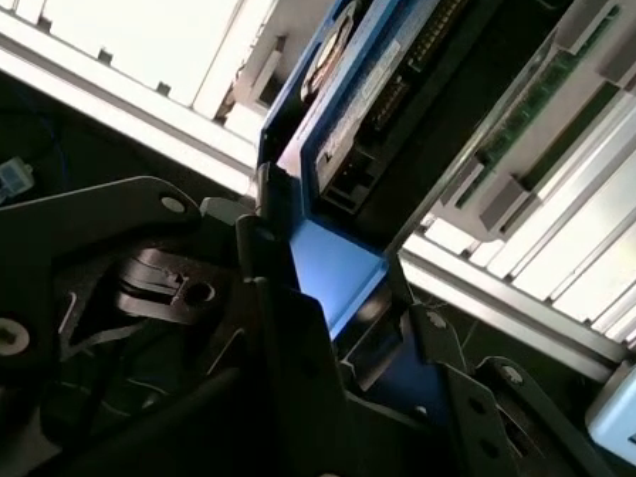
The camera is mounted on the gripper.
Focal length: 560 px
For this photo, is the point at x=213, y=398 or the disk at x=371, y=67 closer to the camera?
Out of the point at x=213, y=398 and the disk at x=371, y=67, closest to the camera is the point at x=213, y=398.
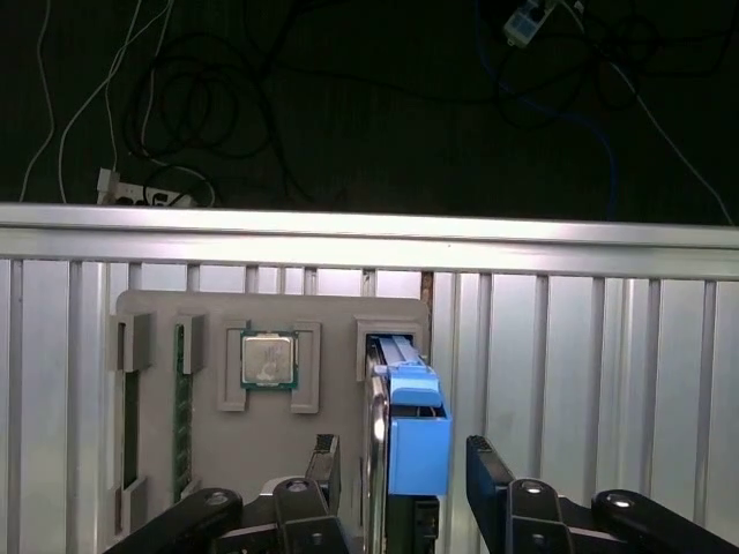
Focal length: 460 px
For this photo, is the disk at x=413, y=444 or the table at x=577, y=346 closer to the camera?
Out of the disk at x=413, y=444 and the table at x=577, y=346, closest to the camera is the disk.
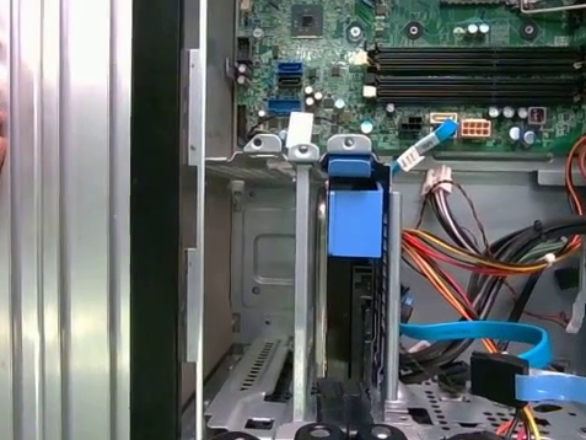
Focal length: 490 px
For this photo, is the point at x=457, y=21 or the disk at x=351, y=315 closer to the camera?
Out of the point at x=457, y=21 and the disk at x=351, y=315, closest to the camera is the disk at x=351, y=315.
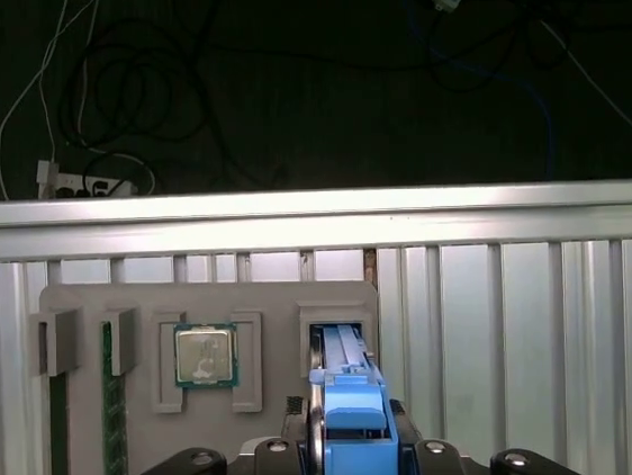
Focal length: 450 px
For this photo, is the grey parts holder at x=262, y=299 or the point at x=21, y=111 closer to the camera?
Out of the grey parts holder at x=262, y=299 and the point at x=21, y=111, closest to the camera is the grey parts holder at x=262, y=299.
